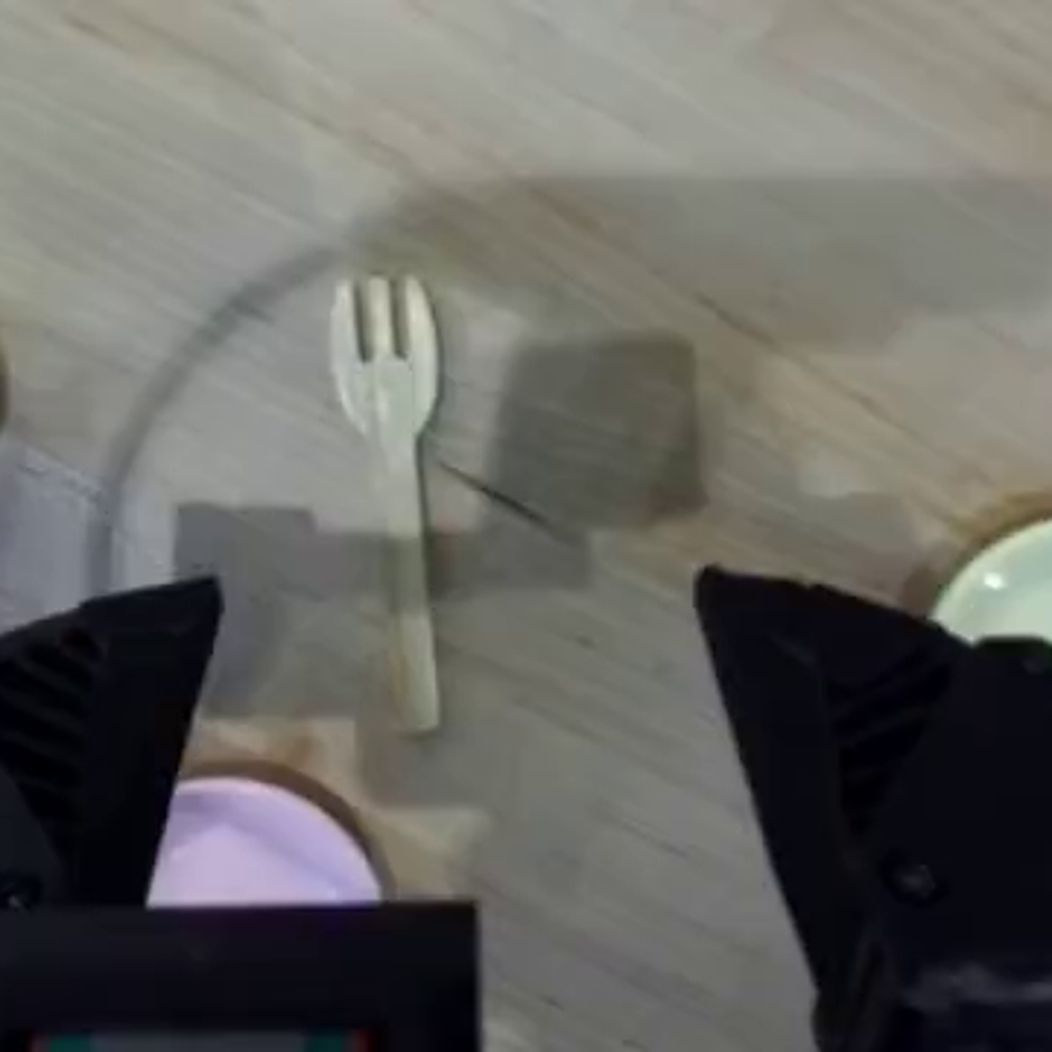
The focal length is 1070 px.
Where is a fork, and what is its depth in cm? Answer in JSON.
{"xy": [387, 352], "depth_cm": 25.8}
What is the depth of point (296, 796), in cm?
26.6
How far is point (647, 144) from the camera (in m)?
0.249
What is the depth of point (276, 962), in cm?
9.5
